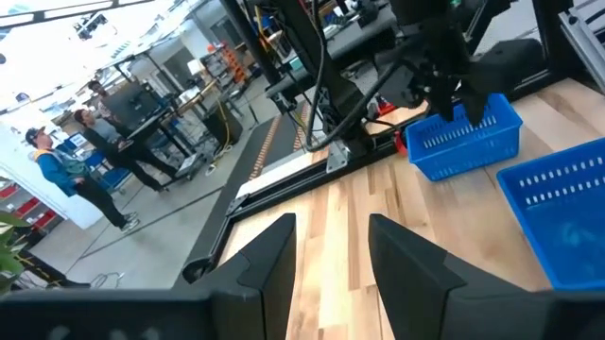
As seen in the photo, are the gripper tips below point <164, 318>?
No.
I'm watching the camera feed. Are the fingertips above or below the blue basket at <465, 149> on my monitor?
In the image, the fingertips are below the blue basket at <465, 149>.
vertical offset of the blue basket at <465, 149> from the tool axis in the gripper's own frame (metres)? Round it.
Shift 0.06 m down.
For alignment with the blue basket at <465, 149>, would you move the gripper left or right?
Right.
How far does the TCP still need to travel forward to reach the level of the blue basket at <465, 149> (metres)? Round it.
Around 0.33 m forward.
